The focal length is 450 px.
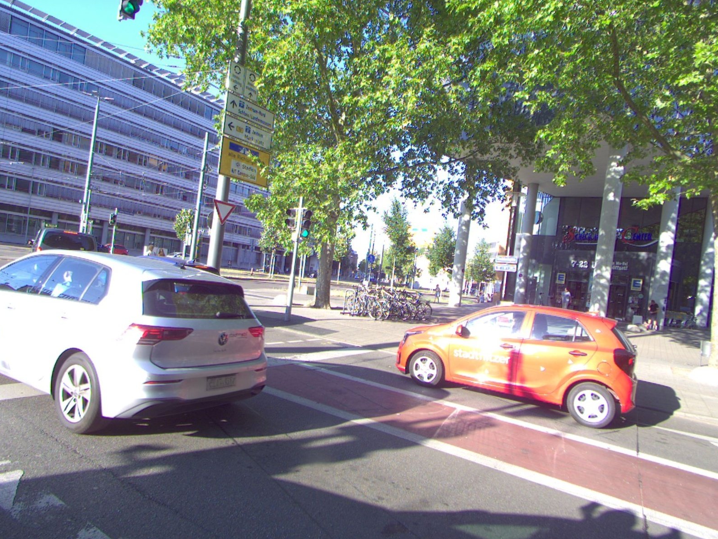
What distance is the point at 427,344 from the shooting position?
23.6ft

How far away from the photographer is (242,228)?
7963 cm

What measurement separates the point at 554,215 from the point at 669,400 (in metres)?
34.5

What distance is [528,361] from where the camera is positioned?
253 inches

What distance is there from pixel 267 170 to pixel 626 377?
12965mm

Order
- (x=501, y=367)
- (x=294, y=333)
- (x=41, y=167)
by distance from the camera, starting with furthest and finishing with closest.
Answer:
(x=41, y=167), (x=294, y=333), (x=501, y=367)

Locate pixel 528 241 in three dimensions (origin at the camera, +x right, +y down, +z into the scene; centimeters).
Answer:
(1318, -211, 3513)

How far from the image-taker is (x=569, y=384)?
6141mm

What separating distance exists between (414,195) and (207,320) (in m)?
15.6

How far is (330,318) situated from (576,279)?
2944cm

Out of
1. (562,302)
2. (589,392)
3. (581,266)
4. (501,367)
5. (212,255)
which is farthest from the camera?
(212,255)

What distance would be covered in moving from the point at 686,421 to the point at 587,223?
38301 mm

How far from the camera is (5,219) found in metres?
54.9

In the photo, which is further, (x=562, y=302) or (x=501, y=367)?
(x=562, y=302)

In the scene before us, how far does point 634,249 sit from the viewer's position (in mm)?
35285

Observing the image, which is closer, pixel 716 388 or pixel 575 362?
pixel 575 362

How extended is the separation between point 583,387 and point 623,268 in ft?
97.9

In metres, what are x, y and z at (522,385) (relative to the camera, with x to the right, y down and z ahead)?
(2.36, 1.61, 6.45)

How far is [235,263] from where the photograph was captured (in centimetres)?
7967

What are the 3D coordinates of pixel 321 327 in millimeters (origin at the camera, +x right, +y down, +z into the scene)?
(-1067, 1584, 12709)

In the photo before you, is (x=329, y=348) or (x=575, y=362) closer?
(x=575, y=362)

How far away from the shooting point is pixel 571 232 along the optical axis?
35.7 metres

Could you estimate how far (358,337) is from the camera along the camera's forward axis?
1166 cm
